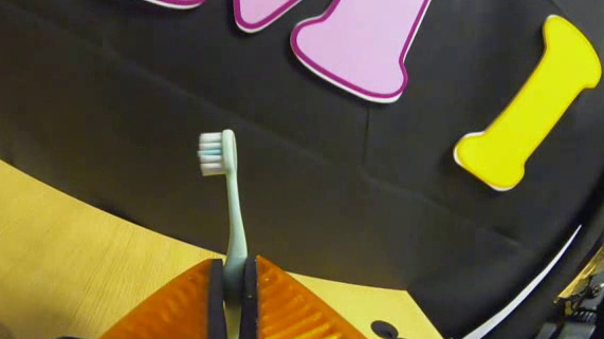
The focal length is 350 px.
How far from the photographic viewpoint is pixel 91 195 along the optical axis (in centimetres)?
40.0

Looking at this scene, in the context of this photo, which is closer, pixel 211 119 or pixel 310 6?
pixel 310 6

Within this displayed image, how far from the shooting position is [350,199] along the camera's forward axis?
0.460 m

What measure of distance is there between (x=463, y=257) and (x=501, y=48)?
44.3 cm

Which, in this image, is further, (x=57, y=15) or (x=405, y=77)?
(x=405, y=77)

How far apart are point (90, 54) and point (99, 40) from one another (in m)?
0.021

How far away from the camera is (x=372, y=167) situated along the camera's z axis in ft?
1.435

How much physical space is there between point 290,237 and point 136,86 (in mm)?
313

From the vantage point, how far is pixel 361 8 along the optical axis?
0.324 metres

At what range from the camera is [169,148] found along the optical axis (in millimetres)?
370

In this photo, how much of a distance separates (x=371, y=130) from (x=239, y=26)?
0.209 meters

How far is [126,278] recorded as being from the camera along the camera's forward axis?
0.344 m

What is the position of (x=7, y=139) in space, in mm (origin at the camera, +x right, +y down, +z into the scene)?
(-390, -27, 328)

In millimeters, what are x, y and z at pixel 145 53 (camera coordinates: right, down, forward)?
(-157, -132, 297)

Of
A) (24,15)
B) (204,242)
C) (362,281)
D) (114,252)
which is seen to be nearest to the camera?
(24,15)

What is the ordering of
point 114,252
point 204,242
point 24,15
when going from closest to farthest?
point 24,15
point 114,252
point 204,242

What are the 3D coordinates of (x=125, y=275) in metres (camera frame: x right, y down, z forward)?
(-0.199, 0.152, 0.347)

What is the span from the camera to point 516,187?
54.2 centimetres

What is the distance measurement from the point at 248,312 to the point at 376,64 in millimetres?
333

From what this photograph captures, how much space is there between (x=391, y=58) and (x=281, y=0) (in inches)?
5.79

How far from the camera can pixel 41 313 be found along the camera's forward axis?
226 mm

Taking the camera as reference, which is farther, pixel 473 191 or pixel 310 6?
pixel 473 191

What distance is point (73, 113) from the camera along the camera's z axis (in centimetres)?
32.2
